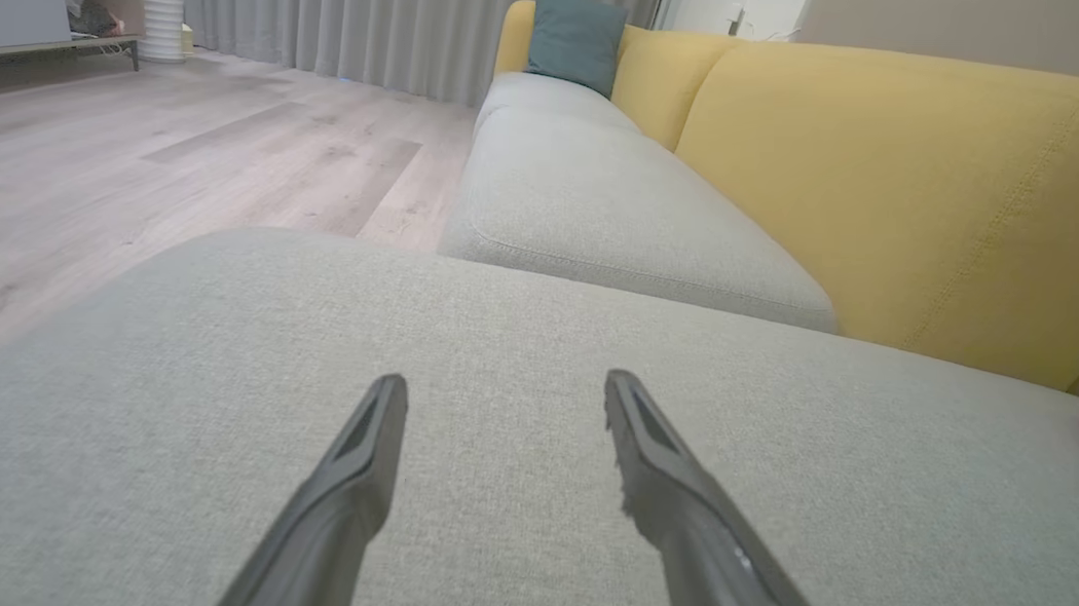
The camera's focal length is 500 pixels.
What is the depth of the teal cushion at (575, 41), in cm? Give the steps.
Physical size ≈ 42.6 cm
Opposite edges: (533, 32), (617, 50)
Size in pixels = √((617 − 533)² + (50 − 32)²) = 86 px
Depth = focal length × physical size / size in pixels = 500 × 42.6 / 86 = 247.7 cm
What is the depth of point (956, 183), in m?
0.60
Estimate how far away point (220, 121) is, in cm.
197.9
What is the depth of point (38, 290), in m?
0.88
